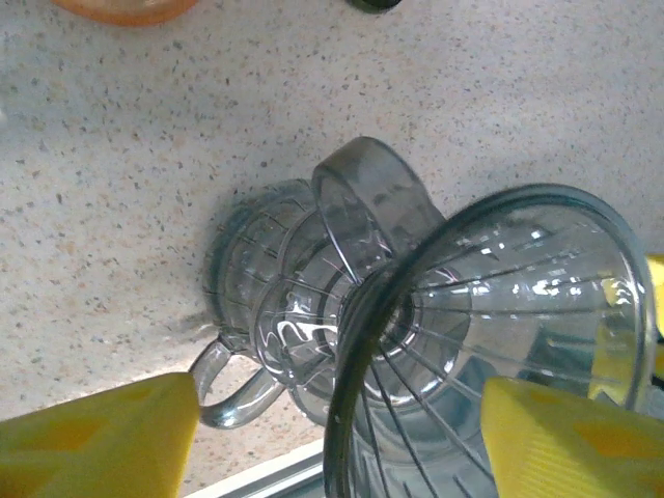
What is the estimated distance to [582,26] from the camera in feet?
1.066

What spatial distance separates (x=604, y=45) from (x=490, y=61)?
0.130 meters

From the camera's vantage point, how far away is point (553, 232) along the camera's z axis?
108 mm

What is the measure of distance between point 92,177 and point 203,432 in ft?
0.519

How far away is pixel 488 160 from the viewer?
30.4cm

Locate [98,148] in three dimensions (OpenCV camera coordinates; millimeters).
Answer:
(-116, -49, 199)

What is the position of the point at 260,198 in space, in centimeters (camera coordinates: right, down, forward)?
(-3.8, -2.7, 21.8)

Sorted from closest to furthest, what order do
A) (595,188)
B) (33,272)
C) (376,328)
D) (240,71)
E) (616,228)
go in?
1. (376,328)
2. (616,228)
3. (33,272)
4. (240,71)
5. (595,188)

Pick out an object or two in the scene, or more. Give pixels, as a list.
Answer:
- clear ribbed jug (254, 312)
- clear ribbed plastic dripper (498, 312)

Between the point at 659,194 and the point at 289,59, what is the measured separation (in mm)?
398

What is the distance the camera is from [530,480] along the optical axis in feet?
0.232

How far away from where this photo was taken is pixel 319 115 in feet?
0.801

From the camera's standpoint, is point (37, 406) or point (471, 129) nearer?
point (37, 406)

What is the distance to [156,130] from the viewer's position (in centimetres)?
20.9

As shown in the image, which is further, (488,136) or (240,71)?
(488,136)

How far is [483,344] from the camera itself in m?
0.136

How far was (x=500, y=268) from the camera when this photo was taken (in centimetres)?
12.2

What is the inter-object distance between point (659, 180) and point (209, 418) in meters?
0.466
